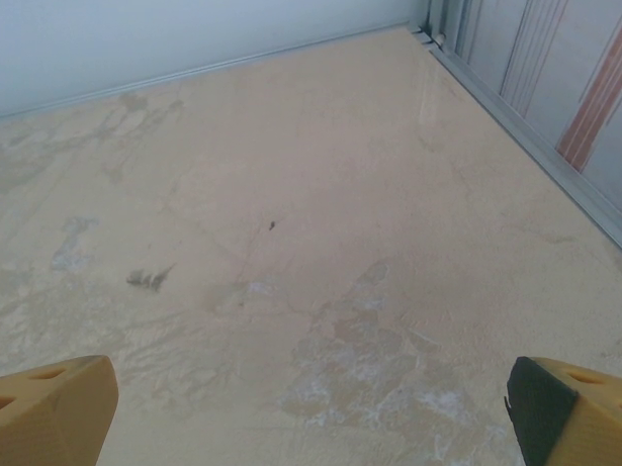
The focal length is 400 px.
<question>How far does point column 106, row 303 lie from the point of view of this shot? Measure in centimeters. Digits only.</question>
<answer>28.0</answer>
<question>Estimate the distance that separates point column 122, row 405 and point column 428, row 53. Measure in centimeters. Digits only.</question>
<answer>44.2</answer>
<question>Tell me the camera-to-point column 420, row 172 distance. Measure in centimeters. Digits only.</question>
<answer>32.9</answer>
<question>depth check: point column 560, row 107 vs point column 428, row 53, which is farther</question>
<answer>point column 428, row 53</answer>
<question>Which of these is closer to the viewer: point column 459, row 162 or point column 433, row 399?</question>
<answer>point column 433, row 399</answer>
